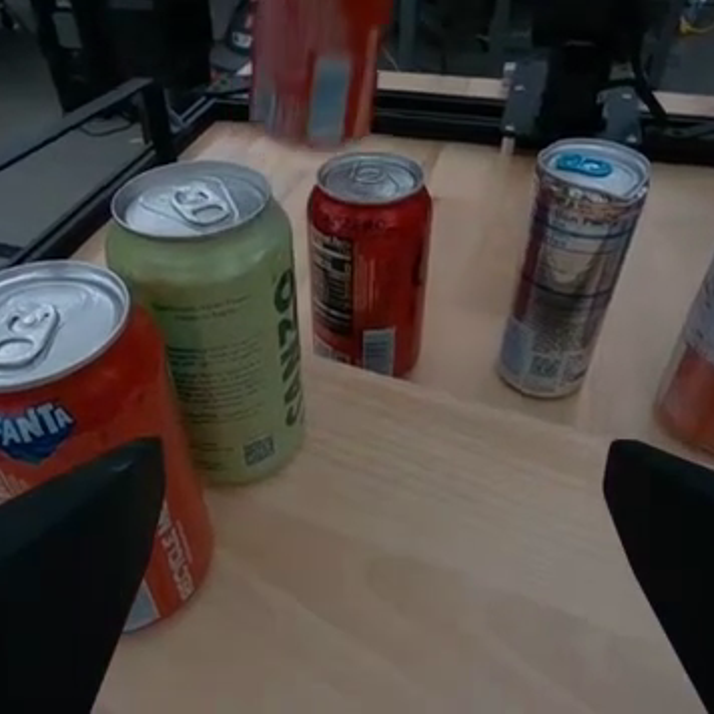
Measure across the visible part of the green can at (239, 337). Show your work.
Actual span: about 13.0 cm
Edge pixels: (167, 168), (290, 455)
Span in the image = sqrt((290 - 167)^2 + (455 - 168)^2) = 312 px
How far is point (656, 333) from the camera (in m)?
0.42
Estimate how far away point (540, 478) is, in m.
0.28
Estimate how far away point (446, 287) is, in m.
0.46
